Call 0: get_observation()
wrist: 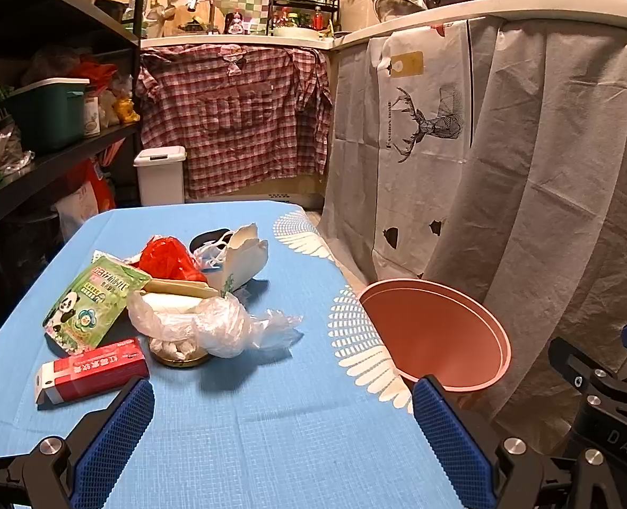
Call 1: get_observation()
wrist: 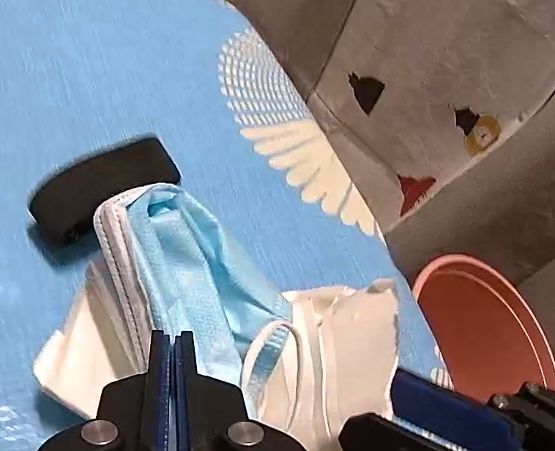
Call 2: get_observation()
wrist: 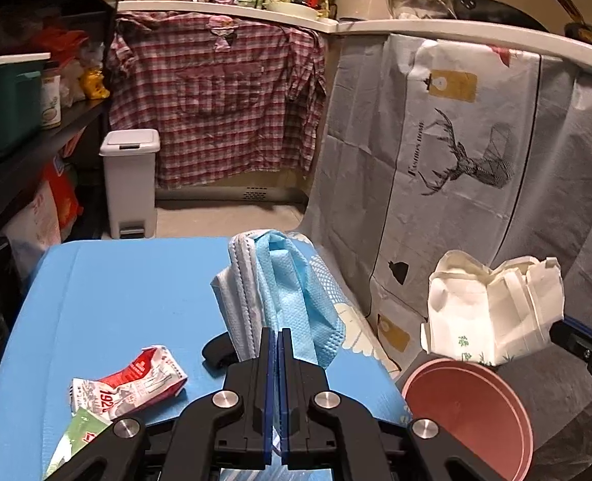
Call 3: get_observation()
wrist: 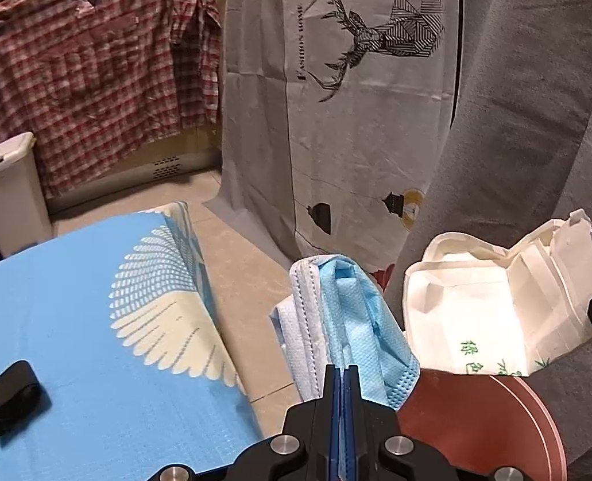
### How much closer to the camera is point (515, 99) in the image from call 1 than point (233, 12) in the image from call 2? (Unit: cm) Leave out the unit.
41.6

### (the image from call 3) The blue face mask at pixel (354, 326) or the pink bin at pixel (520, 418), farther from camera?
pink bin

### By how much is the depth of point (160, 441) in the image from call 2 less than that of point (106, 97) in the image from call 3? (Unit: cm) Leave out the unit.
84.9

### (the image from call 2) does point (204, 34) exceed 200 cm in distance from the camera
no

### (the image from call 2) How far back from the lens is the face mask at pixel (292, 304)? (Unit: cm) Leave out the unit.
14.4

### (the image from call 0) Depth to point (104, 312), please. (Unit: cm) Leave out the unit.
28.0

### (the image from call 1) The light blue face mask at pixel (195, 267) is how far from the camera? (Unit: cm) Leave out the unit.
14.6

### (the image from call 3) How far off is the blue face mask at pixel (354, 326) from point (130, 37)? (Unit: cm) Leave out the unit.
110.6

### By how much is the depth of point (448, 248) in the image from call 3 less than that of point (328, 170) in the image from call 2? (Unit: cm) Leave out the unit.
90.3

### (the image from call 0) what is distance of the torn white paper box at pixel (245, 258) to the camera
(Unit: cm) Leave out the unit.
37.0

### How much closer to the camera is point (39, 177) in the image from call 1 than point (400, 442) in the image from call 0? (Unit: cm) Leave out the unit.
3.5

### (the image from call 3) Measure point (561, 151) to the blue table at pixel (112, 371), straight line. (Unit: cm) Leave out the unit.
42.8

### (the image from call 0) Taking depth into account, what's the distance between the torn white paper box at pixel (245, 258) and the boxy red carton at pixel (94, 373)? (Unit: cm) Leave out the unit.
20.8

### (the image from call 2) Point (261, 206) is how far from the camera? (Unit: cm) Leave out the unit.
140.9

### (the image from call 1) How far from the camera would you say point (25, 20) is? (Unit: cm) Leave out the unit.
25.9

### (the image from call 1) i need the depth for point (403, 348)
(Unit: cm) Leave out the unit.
24.8

